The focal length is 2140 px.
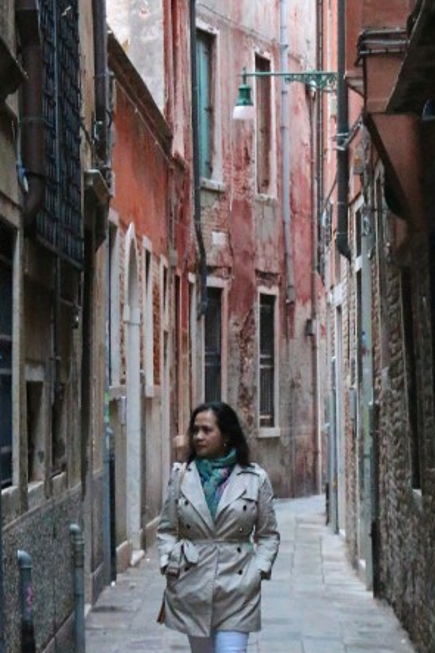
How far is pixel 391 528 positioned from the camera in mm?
14899

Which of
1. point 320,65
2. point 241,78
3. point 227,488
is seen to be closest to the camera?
point 227,488

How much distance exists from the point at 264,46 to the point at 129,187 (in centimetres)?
1220

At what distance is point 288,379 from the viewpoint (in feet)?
105

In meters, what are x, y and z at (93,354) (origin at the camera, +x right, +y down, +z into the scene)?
(-0.95, 0.21, 16.37)

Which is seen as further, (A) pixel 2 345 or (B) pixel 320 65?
(B) pixel 320 65

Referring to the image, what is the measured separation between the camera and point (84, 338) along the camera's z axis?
15.2 m

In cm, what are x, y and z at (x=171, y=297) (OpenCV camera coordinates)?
(-55, -35, 2556)

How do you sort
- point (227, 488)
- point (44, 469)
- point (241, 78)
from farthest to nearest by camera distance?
point (241, 78) → point (44, 469) → point (227, 488)

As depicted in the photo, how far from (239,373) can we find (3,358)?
807 inches

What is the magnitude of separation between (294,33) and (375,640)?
2093 centimetres

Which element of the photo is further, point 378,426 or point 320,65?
point 320,65

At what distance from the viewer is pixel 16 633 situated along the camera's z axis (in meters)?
9.81

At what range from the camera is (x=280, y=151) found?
3237 centimetres

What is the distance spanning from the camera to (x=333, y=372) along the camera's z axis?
24.8m

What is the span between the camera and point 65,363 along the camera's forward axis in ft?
44.4

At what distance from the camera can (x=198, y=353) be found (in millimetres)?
28847

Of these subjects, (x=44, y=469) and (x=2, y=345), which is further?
(x=44, y=469)

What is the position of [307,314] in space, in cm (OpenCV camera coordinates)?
(141, -19, 3347)

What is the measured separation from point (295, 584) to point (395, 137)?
7.50 metres

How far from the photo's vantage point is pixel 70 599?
12925 mm

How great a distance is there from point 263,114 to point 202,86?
2.69 meters

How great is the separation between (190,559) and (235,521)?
0.87 feet
